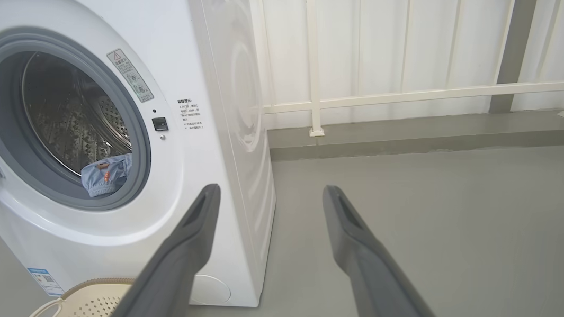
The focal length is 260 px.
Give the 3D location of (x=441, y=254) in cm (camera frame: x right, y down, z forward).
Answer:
(42.3, 25.6, 70.7)

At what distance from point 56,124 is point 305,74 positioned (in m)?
1.03

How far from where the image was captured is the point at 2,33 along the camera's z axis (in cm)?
36.4

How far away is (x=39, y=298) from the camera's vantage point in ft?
2.16

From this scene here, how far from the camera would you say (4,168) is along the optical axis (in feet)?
1.56

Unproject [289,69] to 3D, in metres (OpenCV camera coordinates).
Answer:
(0.031, -0.440, 1.317)

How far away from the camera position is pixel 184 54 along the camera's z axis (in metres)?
0.35

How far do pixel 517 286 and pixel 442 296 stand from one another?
6.79 inches

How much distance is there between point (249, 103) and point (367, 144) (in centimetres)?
76.8

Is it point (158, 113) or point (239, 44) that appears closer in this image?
point (158, 113)

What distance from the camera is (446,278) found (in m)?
0.64

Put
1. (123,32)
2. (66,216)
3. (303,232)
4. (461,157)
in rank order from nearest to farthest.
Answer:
(123,32)
(66,216)
(303,232)
(461,157)

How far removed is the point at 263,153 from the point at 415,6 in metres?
0.98

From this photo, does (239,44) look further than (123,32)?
Yes

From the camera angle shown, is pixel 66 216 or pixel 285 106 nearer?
pixel 66 216

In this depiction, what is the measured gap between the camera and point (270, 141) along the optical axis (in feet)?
4.36

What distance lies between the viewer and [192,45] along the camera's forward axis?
342 millimetres

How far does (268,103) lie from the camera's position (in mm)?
1382

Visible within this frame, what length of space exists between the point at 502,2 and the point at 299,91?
3.054 ft

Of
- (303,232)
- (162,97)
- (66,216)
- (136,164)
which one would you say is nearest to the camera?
(162,97)

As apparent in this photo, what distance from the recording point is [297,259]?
73.1 centimetres

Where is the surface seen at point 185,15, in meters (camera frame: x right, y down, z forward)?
(-0.123, -0.181, 0.326)

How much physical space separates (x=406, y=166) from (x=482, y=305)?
2.106 ft
